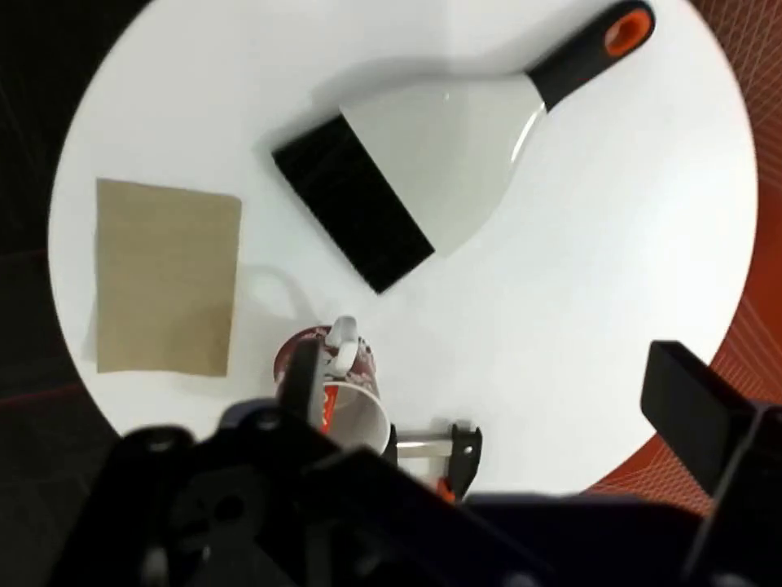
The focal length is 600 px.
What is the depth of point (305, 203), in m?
0.45
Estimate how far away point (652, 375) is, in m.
0.16
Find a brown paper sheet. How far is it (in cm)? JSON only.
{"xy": [166, 229], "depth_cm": 46.6}
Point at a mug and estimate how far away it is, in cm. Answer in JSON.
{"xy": [354, 418], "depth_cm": 52.1}
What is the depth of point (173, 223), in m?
0.47
